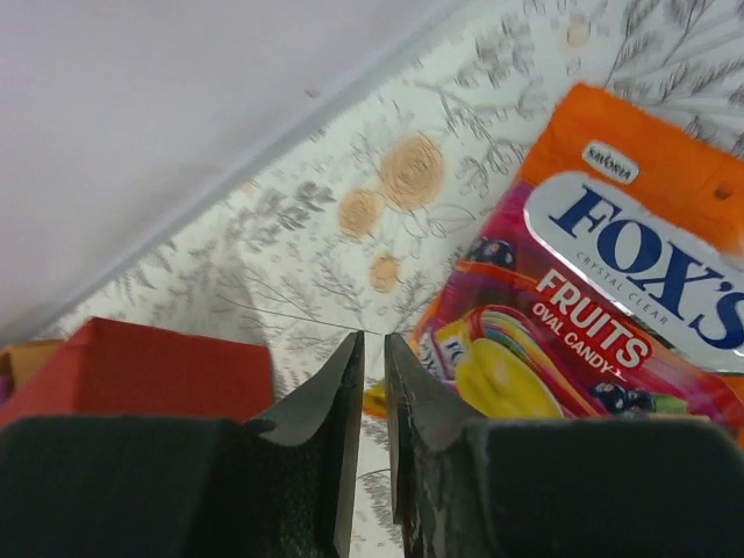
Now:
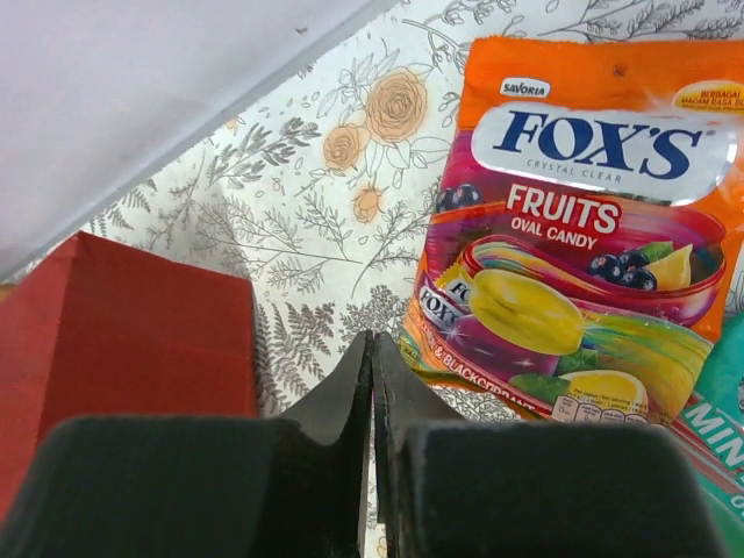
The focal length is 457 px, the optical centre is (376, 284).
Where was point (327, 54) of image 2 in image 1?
[339, 117]
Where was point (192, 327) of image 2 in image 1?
[208, 404]
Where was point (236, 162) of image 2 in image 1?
[253, 225]
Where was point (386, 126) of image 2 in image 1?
[402, 192]
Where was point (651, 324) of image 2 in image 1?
hidden
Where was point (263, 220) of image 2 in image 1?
[280, 285]
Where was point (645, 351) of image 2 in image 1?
hidden
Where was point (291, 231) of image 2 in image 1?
[308, 298]
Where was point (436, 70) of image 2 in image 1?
[452, 135]
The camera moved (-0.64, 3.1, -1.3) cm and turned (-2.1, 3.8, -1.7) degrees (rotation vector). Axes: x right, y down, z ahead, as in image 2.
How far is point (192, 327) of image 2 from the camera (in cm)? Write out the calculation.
In image 1: (208, 404)
Lens distortion: small
With the camera's turn undone = (208, 404) rotated by (2.1, -3.8, 1.7) degrees = (171, 384)
Disparity in y = 384 - 327 = 57 px
Pixels from centre = 384 - 284 = 100 px
Depth = (focal length · move down - pixels from centre · move ahead) / disparity = (457 · 3.1 - 100 · (-1.3)) / 57 = (1416.7 - (-130)) / 57 = 1546.7 / 57 = 27.1 cm
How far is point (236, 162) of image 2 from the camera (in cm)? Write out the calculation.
In image 1: (253, 225)
Lens distortion: small
With the camera's turn undone = (253, 225) rotated by (2.1, -3.8, 1.7) degrees = (221, 202)
Disparity in y = 202 - 162 = 40 px
Pixels from centre = 202 - 284 = -82 px
Depth = (focal length · move down - pixels from centre · move ahead) / disparity = (457 · 3.1 - (-82) · (-1.3)) / 40 = (1416.7 - 106.6) / 40 = 1310.1 / 40 = 32.8 cm
